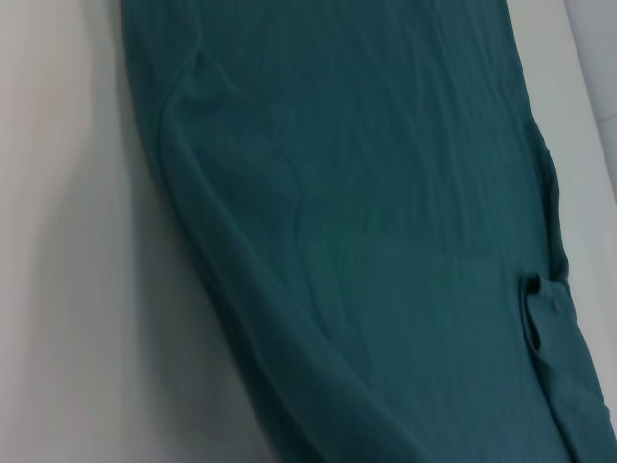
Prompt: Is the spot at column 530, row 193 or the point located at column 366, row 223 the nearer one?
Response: the point located at column 366, row 223

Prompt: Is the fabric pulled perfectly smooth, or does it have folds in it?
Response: It has folds

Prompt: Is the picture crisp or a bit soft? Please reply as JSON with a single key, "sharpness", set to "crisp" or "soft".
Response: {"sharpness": "soft"}

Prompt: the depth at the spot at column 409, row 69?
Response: Maybe 17.1 in.

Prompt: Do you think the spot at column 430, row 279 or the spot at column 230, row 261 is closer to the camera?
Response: The spot at column 230, row 261, by the look of it.

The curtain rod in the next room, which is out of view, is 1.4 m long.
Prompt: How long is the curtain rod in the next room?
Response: The curtain rod in the next room is 1.4 m long.

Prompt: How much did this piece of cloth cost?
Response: I can't tell the cloth's price from a photo.

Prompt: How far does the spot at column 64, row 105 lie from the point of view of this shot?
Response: About 8.0 in from the camera.

